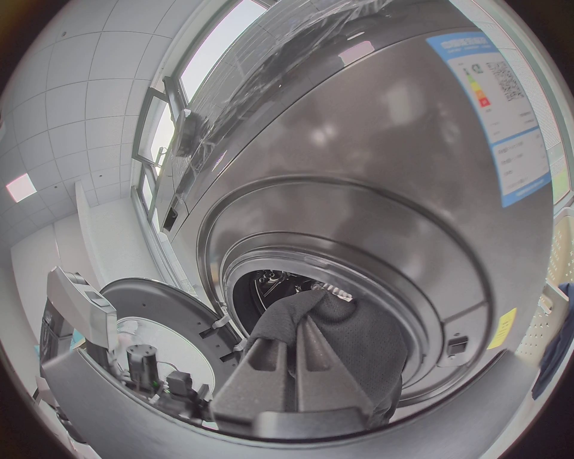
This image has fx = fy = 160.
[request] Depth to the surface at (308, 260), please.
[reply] 0.132 m
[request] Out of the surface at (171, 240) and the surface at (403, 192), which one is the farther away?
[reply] the surface at (171, 240)
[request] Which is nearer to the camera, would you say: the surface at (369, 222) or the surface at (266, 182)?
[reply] the surface at (369, 222)
